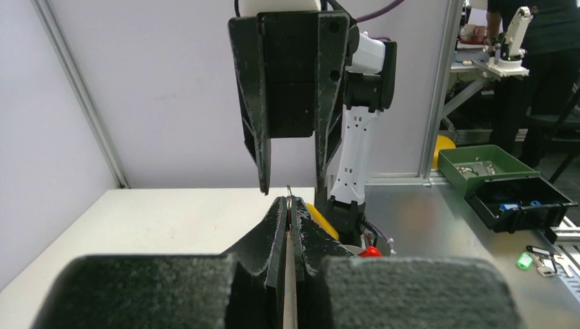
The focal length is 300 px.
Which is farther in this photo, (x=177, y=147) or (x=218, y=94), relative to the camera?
(x=177, y=147)

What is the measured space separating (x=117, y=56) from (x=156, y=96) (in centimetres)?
13.4

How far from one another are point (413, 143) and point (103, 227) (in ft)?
2.990

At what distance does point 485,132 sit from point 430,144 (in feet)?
5.588

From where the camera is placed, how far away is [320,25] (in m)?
0.208

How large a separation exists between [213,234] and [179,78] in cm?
42.9

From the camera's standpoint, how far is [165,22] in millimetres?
741

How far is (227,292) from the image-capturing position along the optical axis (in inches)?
1.27

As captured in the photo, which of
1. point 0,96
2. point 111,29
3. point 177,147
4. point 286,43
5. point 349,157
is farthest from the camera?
point 177,147

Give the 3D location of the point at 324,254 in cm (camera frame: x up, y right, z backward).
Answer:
(-2.4, 0.9, -7.8)

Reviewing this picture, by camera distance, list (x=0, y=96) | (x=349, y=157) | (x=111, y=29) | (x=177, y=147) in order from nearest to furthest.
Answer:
(x=349, y=157) → (x=0, y=96) → (x=111, y=29) → (x=177, y=147)

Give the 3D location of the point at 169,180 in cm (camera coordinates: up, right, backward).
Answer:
(-5.3, -40.1, -99.4)

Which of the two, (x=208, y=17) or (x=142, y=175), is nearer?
(x=208, y=17)

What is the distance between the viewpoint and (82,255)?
74.8 cm

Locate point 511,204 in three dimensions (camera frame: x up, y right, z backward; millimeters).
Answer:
(-104, 575, -757)

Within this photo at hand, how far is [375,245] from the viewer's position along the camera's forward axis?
0.671 meters

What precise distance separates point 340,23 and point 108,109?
879 mm

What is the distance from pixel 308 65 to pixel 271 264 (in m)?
0.194

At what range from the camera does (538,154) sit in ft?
5.578

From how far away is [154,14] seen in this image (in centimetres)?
73.3

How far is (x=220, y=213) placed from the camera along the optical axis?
0.841 m

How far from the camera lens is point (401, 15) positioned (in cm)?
68.8

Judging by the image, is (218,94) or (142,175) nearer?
(218,94)
